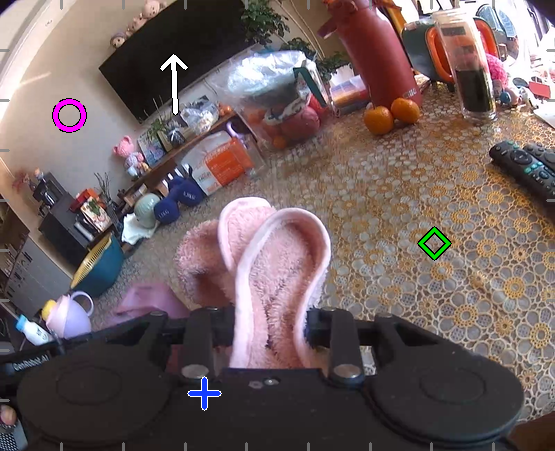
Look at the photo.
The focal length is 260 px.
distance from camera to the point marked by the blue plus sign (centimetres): 5.0
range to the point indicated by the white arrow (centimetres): 142.2
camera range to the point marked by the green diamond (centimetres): 19.8
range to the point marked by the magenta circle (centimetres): 160.1
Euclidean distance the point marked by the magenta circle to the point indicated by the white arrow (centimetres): 116.7
